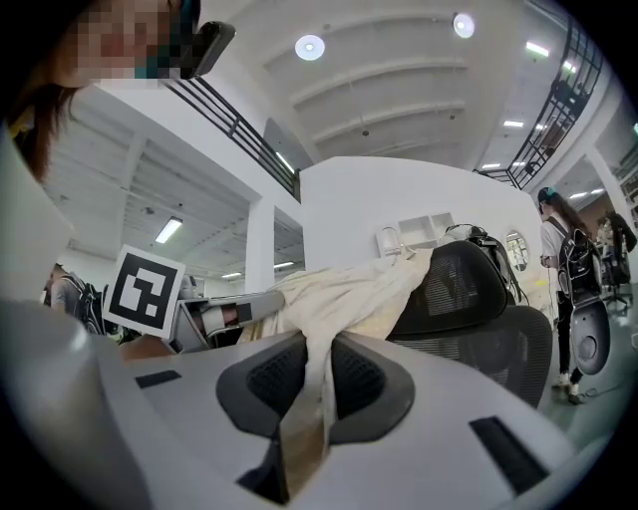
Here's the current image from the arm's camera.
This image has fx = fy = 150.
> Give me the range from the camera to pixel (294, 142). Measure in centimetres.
Approx. 333.4 cm
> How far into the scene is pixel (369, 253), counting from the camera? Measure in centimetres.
Approx. 195.6 cm
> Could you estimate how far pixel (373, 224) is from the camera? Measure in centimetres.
Approx. 202.3 cm
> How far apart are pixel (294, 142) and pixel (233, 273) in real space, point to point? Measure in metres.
Approx. 4.554 m
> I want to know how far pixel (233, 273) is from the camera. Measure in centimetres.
Approx. 489.9 cm
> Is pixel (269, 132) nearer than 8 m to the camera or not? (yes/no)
Yes
